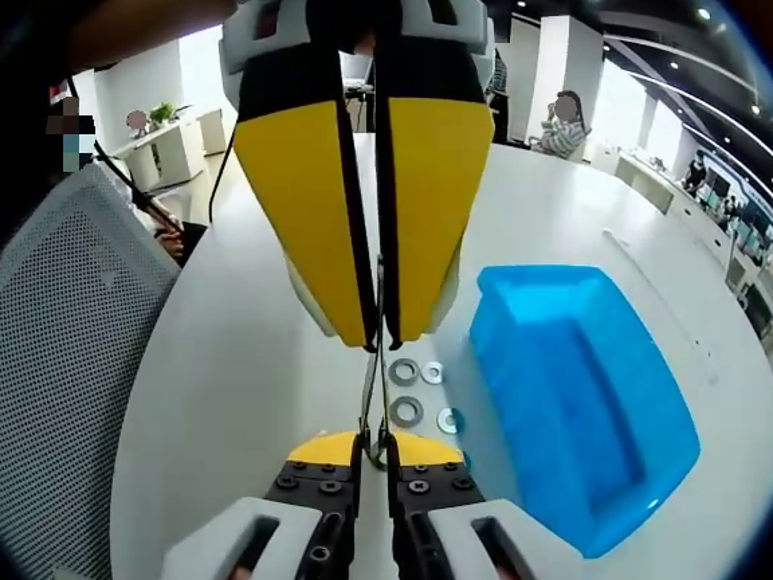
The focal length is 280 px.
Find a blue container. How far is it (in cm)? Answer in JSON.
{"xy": [592, 408], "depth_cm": 14.5}
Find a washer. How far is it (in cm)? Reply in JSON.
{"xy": [397, 402], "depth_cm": 15.6}
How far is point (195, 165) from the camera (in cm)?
250.2
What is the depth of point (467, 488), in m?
0.065
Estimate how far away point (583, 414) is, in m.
0.143
